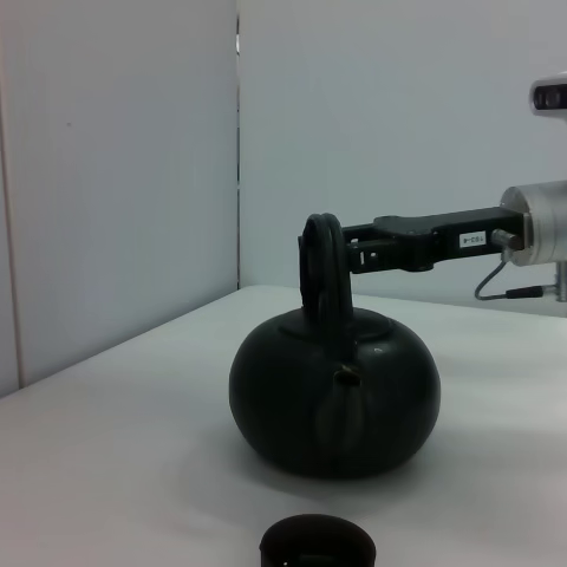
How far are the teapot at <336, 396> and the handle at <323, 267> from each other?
7.4 centimeters
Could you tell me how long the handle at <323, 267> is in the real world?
7.7 centimeters
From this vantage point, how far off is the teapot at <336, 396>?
40.2 centimeters
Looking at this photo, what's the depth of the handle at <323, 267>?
41.7 centimeters
